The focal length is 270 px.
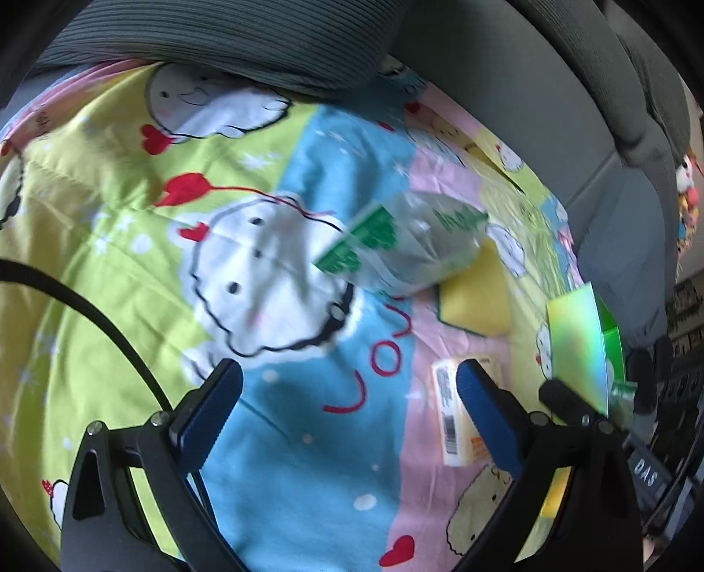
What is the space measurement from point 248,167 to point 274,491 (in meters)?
0.20

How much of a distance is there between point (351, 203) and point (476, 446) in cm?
18.8

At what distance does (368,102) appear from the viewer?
316 millimetres

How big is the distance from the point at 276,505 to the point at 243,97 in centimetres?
33.6

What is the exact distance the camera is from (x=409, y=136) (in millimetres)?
315

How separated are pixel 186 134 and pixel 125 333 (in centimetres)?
16.8

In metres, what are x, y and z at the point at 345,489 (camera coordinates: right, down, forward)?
(-0.004, 0.106, 0.113)

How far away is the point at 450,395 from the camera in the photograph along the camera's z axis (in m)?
0.15

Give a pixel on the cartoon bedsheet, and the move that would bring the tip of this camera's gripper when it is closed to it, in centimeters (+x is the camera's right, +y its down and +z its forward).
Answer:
[273, 440], offset (-3.8, 3.9, -1.9)

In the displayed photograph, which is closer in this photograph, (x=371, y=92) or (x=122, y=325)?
(x=122, y=325)

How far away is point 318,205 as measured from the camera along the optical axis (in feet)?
0.59

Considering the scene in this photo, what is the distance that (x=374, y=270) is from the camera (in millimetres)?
142

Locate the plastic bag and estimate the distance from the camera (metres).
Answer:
(409,246), 0.117 metres

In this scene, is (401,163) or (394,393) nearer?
(394,393)

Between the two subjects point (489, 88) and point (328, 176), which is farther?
point (489, 88)

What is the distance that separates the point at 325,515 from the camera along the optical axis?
0.338 feet

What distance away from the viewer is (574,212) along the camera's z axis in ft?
1.68

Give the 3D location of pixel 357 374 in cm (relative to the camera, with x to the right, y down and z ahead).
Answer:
(0.3, 5.0, 14.8)

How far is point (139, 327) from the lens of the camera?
0.10 metres
